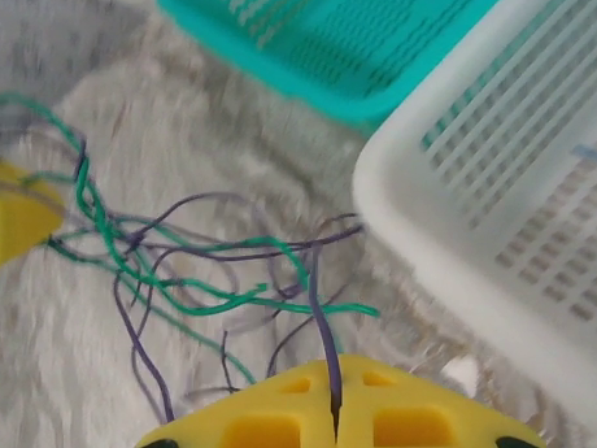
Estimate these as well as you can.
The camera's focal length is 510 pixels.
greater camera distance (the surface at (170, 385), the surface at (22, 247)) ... the surface at (170, 385)
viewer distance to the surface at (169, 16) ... 36.9cm
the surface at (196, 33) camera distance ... 34.2cm
